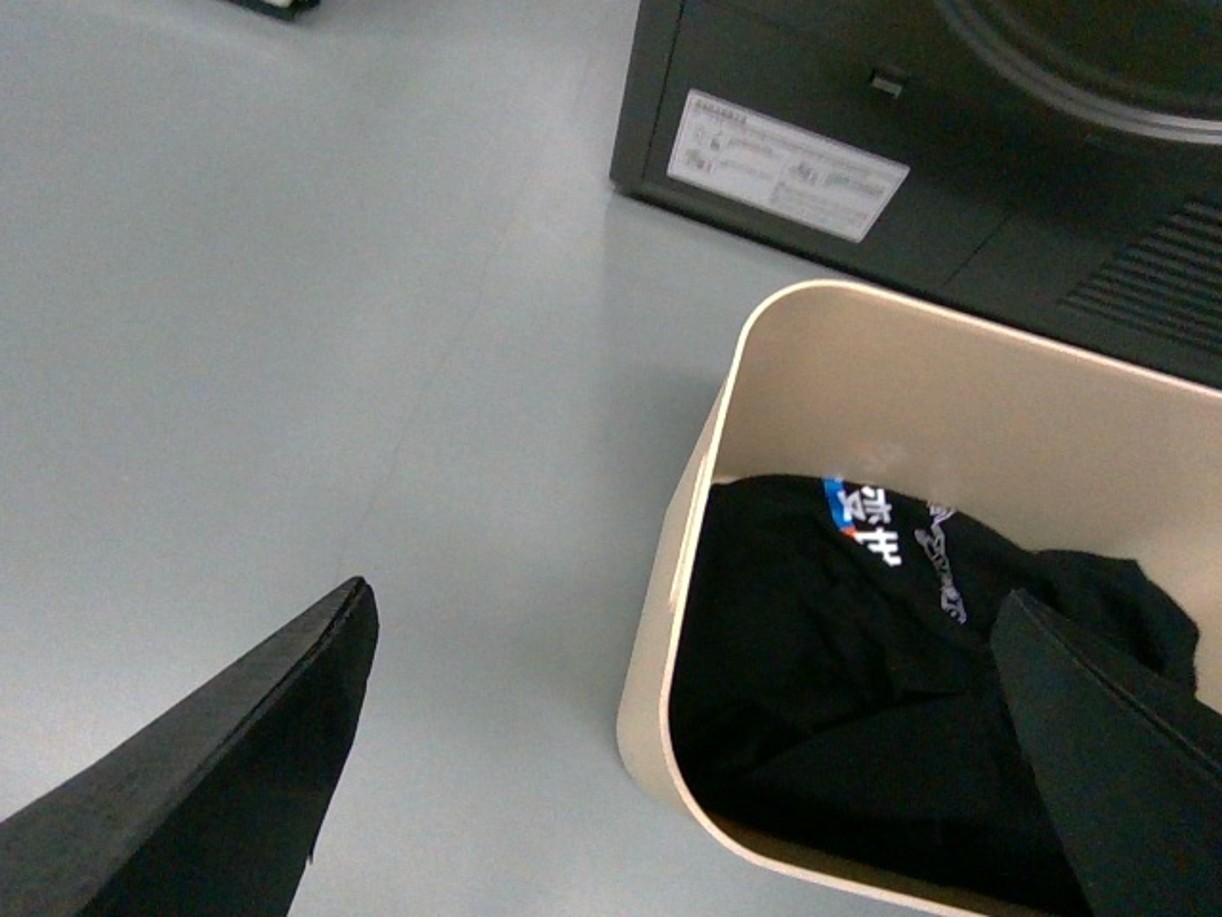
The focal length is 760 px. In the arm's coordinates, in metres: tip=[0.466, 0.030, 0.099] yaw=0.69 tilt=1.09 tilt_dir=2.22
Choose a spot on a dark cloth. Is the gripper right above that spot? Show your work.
Dark cloth: pixel (842, 726)
Spot straight below the gripper: (549, 871)
Gap right in the image ~ 0.162 m
Gap up in the image ~ 0.072 m
Image right, in the arm's axes = (cos(yaw), sin(yaw)) = (cos(0.69), sin(0.69)) = (0.771, 0.637)
Image up, in the arm's axes = (-sin(yaw), cos(yaw)) = (-0.637, 0.771)
Move = gap right * image right + gap up * image up = 0.162 * (0.771, 0.637) + 0.072 * (-0.637, 0.771) = (0.079, 0.159) m
Target = tip + move = (0.466, 0.030) + (0.079, 0.159) = (0.545, 0.189) m
Distance to move = sqrt(0.079**2 + 0.159**2) = 0.178 m
Lined up (within 0.02 m)? 0.178 >= 0.02, so no
